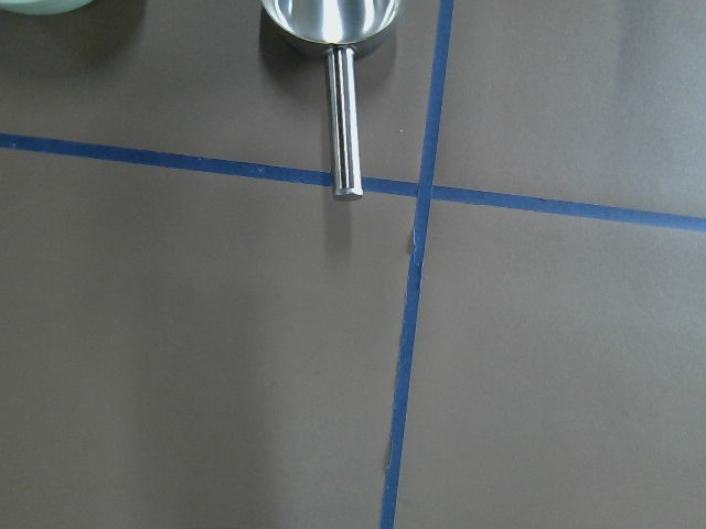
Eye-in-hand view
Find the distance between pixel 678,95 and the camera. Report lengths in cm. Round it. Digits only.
38
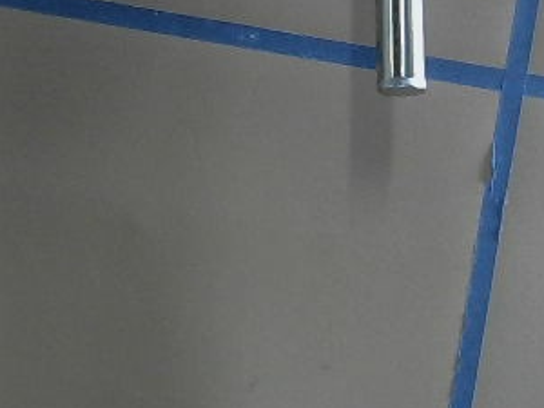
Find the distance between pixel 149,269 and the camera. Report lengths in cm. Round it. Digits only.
37
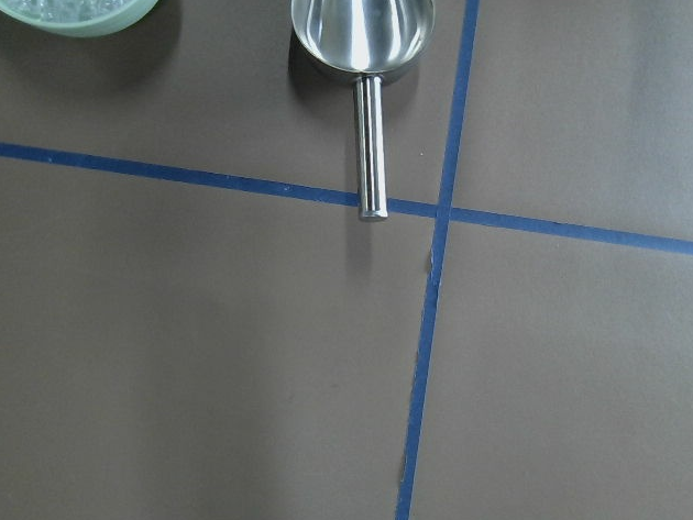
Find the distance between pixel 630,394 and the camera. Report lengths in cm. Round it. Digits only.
38
